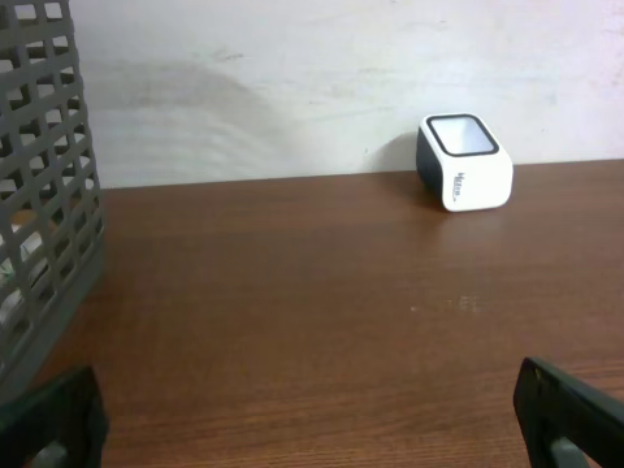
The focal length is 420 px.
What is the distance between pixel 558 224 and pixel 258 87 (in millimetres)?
411

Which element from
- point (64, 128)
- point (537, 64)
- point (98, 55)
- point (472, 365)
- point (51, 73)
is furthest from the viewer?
point (537, 64)

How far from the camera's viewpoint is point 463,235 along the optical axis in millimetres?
473

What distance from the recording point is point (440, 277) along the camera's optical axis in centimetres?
40.9

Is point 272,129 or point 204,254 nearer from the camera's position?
point 204,254

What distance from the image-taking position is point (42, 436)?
0.07 meters

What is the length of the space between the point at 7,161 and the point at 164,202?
35.0 centimetres

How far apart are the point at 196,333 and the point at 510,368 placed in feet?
0.81

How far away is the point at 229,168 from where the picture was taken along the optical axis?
2.041 ft

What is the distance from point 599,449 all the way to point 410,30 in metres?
0.57

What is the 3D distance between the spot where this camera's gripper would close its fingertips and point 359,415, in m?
0.21

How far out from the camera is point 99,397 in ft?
0.31

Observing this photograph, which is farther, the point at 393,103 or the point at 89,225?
the point at 393,103

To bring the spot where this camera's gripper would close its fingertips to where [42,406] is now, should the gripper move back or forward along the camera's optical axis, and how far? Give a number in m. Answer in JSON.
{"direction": "back", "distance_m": 0.021}

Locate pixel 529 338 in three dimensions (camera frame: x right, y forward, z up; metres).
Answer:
(0.174, 0.335, -0.083)

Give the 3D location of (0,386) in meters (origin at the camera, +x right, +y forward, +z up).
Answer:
(-0.173, 0.231, -0.085)

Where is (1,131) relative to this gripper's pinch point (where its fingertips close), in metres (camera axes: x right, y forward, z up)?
(-0.163, 0.126, 0.088)

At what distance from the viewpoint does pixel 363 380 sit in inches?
11.98

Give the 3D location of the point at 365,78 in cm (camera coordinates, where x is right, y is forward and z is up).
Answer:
(7.3, 57.1, 21.0)

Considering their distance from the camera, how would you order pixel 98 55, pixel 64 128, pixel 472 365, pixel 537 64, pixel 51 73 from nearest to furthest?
1. pixel 51 73
2. pixel 64 128
3. pixel 472 365
4. pixel 98 55
5. pixel 537 64

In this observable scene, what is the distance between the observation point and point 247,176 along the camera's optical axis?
2.069ft

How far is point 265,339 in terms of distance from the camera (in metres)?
0.34

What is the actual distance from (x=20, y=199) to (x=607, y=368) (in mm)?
408

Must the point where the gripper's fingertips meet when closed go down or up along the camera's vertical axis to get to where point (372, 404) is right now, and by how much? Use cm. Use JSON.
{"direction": "down", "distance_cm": 8.2}

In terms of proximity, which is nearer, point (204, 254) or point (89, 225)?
point (89, 225)

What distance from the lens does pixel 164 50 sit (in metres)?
0.53

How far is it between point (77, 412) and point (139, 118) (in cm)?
55.9
